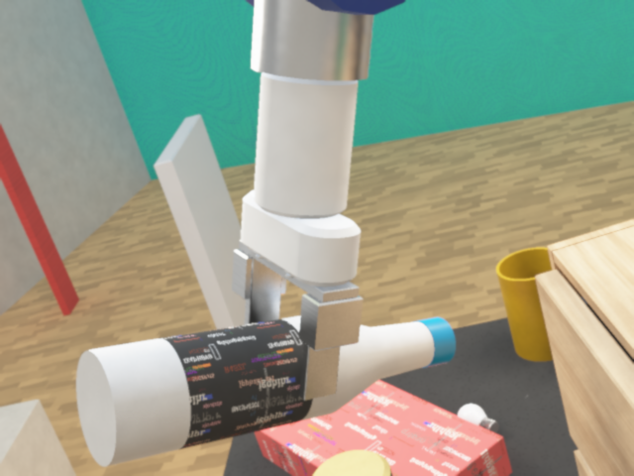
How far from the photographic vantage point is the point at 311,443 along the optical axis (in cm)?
90.6

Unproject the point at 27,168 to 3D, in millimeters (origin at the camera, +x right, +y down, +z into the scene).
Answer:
(-1281, -309, 4115)

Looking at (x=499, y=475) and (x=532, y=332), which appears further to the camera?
(x=532, y=332)

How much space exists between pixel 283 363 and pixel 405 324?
0.11 meters

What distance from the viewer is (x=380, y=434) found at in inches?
34.89

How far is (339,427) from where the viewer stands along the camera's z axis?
0.92m

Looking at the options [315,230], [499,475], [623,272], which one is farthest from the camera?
[499,475]

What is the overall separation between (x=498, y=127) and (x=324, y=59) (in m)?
3.81

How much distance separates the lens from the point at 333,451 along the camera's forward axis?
88.4 cm

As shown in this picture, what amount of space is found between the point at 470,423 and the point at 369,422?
0.10 meters

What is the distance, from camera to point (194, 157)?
2362 millimetres

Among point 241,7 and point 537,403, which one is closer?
point 537,403

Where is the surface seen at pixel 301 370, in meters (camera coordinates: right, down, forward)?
(-0.008, 0.072, 0.507)

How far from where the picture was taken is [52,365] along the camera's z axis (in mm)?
3302

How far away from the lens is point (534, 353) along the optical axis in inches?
38.95

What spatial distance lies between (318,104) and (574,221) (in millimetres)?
2799

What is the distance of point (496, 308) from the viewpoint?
277.3 cm
